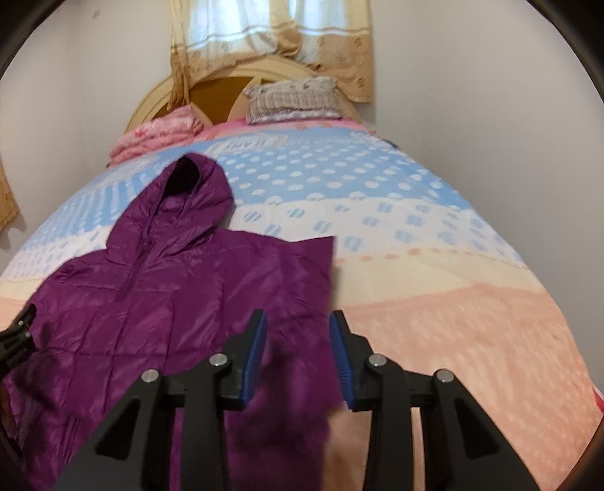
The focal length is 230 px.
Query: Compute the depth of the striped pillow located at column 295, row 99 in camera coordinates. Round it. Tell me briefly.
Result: 112 centimetres.
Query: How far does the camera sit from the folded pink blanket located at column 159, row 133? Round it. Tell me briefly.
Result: Roughly 99 centimetres.
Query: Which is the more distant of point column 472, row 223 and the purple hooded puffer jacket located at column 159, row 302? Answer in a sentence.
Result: It's point column 472, row 223.
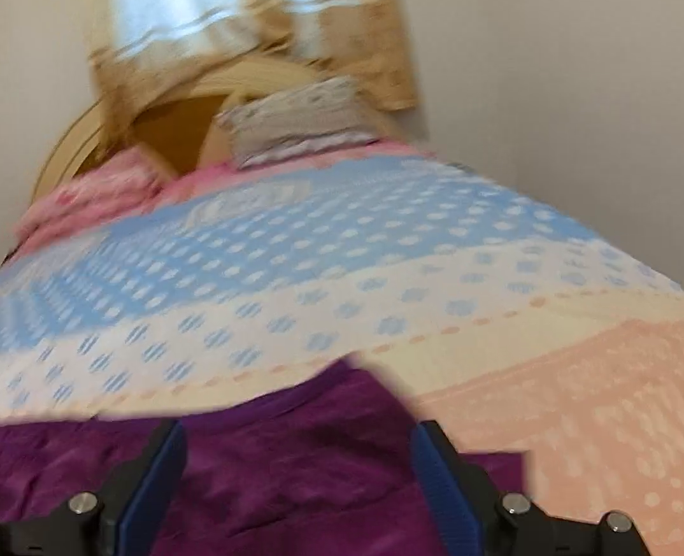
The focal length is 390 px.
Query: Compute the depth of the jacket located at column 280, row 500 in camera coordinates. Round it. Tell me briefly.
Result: 18 centimetres.
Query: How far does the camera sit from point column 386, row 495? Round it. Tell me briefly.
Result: Roughly 18 centimetres.
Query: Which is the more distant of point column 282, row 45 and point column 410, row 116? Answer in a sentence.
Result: It's point column 410, row 116.
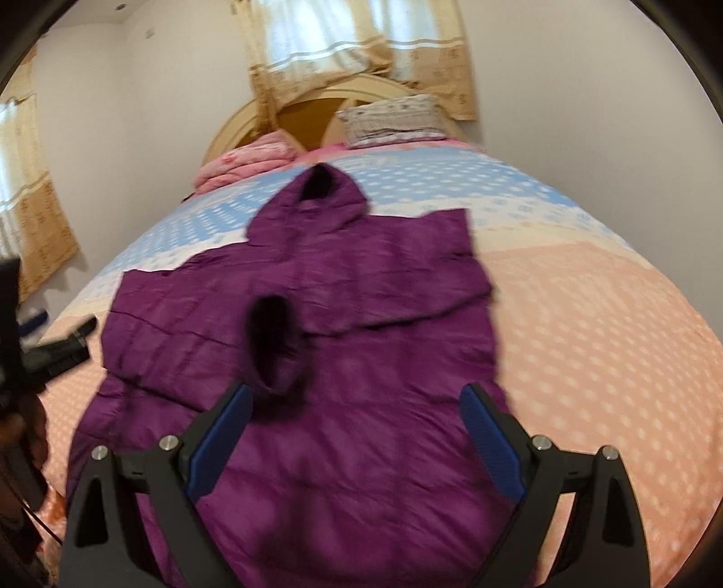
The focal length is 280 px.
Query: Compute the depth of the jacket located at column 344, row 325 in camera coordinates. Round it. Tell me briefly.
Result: 22 centimetres.
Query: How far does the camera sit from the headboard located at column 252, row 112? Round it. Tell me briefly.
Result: Roughly 139 centimetres.
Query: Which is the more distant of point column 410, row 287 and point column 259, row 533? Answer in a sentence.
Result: It's point column 410, row 287.
